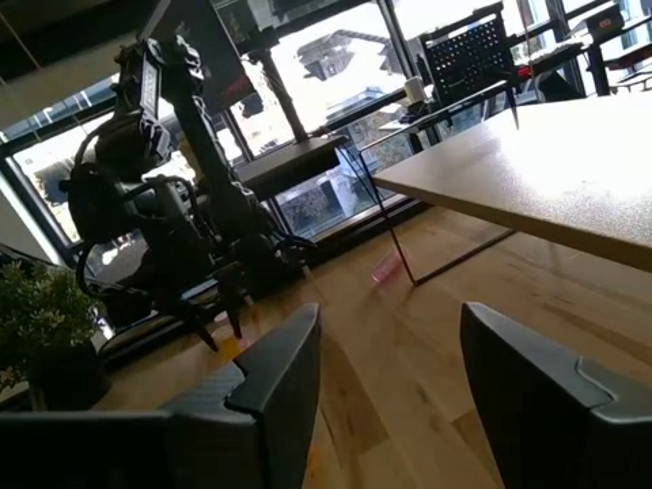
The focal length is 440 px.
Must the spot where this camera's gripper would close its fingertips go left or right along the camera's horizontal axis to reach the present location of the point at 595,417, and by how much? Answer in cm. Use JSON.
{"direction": "right", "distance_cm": 1.8}

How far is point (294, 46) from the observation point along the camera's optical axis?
133.91 inches

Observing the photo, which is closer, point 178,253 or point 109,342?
point 178,253

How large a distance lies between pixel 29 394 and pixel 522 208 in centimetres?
69.2

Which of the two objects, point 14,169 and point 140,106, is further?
point 14,169

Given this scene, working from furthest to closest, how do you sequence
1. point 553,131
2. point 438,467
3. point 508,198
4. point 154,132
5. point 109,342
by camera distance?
point 109,342 > point 154,132 > point 553,131 > point 438,467 > point 508,198

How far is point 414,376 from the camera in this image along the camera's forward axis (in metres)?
0.385

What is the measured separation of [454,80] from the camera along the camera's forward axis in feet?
7.567

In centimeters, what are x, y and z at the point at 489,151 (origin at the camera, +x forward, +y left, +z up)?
(37.6, -14.3, 8.1)

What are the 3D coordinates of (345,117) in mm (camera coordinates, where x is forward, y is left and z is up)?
(3496, -160, 1008)

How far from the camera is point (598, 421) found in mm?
55

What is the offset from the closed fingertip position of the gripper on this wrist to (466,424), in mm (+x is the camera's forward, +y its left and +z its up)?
(205, -84, -112)

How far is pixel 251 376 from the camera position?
69 millimetres

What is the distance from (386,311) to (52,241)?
3515 millimetres

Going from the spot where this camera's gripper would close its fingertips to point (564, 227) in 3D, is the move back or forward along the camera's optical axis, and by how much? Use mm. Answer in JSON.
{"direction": "forward", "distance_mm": 91}

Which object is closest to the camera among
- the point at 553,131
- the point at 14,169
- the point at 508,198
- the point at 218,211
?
the point at 508,198

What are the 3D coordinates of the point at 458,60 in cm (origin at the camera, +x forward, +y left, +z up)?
(228.6, -70.2, 97.5)

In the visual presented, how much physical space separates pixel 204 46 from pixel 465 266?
36.24 inches

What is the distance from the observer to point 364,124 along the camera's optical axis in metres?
3.491

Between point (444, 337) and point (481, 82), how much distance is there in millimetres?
2257

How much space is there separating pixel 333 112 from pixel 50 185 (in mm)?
2151

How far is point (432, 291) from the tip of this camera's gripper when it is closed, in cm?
41.9

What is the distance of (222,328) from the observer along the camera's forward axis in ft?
2.285

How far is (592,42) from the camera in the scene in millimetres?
2467

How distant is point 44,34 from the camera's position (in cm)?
305.6

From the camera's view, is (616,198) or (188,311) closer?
(616,198)

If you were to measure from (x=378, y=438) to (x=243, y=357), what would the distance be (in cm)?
29.8
